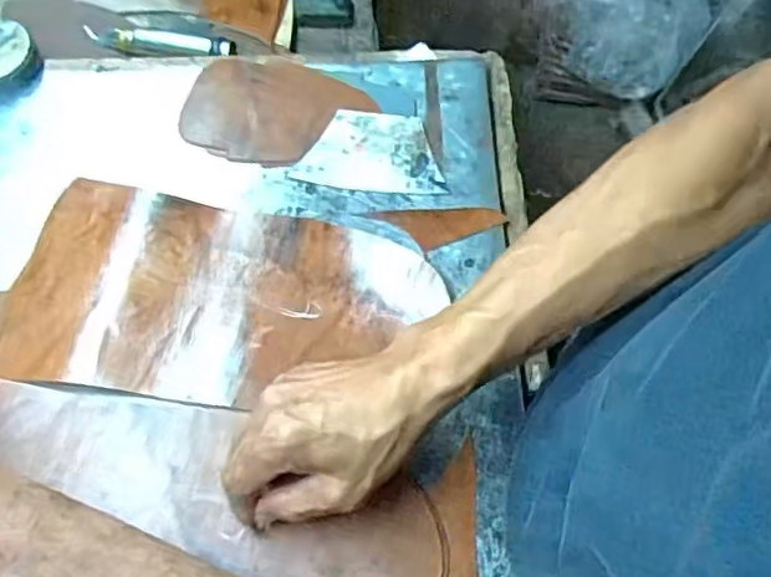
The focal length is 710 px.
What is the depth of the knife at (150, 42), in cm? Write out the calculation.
Edge pixels: (91, 40), (235, 45)
Physical size across the view ≈ 13.0 cm
Apparent size = √((235 − 91)² + (45 − 40)²) = 144 px
Depth = focal length × physical size ÷ apparent size = 710 × 13.0 ÷ 144 = 64.1 cm
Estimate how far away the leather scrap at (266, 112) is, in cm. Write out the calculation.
Edge pixels: (192, 86), (380, 112)
Physical size across the view ≈ 15.7 cm
Apparent size = √((380 − 192)² + (112 − 86)²) = 190 px
Depth = focal length × physical size ÷ apparent size = 710 × 15.7 ÷ 190 = 58.7 cm
